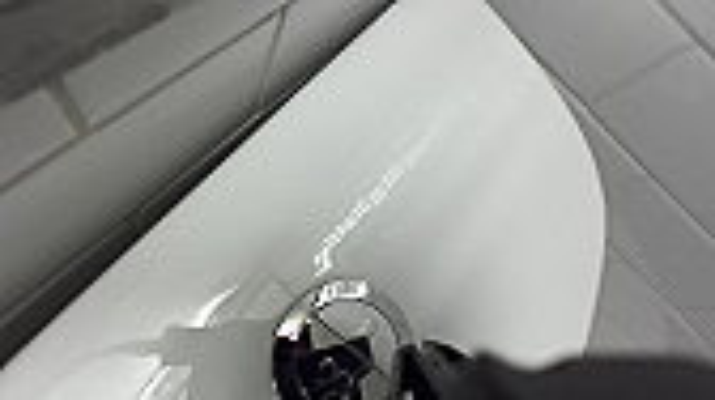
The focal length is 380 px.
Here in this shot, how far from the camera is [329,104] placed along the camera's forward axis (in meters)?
0.19

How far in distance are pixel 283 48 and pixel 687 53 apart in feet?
0.83

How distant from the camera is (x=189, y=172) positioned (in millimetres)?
188

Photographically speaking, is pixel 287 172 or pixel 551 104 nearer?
pixel 287 172

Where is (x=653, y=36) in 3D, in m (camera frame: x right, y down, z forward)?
(0.194, -0.112, 0.243)

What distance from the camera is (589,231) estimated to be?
0.22 meters

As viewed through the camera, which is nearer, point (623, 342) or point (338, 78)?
point (338, 78)

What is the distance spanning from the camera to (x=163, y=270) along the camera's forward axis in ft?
0.48

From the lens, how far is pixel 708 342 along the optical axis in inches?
14.88

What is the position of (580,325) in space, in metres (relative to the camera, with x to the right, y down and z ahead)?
(0.122, 0.061, 0.202)

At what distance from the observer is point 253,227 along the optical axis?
0.543 feet

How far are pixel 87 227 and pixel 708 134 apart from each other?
370 millimetres

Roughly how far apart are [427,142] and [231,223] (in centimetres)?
11.7

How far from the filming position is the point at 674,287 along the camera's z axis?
357mm

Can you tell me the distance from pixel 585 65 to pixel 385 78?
0.17 meters

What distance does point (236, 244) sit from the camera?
16.2cm

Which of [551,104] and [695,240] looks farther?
[695,240]

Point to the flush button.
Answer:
(334, 342)
